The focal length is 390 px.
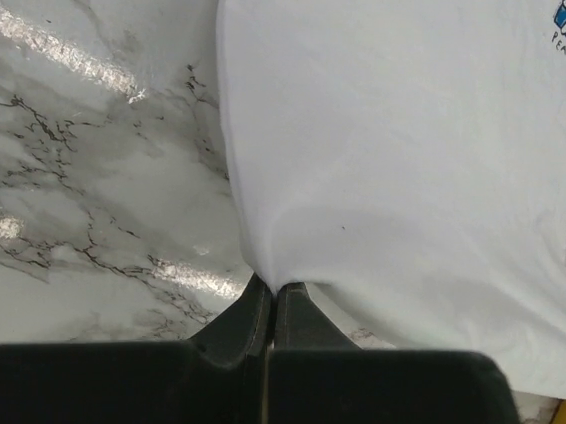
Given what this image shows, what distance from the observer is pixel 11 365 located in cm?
3.3

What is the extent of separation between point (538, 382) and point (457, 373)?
421mm

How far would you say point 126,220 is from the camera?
24.0 cm

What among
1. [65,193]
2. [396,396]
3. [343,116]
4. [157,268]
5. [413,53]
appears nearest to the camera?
[396,396]

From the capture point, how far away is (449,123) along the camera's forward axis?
1.105 ft

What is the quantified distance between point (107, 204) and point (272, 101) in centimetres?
12.0

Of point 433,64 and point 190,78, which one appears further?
point 433,64

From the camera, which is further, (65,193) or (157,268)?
(157,268)

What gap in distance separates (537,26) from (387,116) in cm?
20.6

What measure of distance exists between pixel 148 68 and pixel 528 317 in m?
0.39

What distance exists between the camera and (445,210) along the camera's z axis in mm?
345

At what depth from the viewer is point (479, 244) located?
1.201 ft

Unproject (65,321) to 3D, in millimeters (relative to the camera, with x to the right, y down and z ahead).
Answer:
(-131, 66, 236)

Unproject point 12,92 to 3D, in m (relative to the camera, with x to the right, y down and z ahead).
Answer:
(-0.138, -0.061, 0.204)

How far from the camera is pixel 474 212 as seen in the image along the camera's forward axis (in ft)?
1.20

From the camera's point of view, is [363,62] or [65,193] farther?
[363,62]

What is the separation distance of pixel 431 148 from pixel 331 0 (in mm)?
144

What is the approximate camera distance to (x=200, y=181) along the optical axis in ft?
0.84

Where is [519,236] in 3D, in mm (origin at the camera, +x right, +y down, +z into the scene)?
(250, 26, 402)

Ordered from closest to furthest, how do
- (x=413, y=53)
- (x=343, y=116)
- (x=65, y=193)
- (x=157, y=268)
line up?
(x=65, y=193)
(x=157, y=268)
(x=343, y=116)
(x=413, y=53)

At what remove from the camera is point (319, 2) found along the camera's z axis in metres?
0.26

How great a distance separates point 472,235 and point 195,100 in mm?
276

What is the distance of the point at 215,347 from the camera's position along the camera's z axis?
73 millimetres
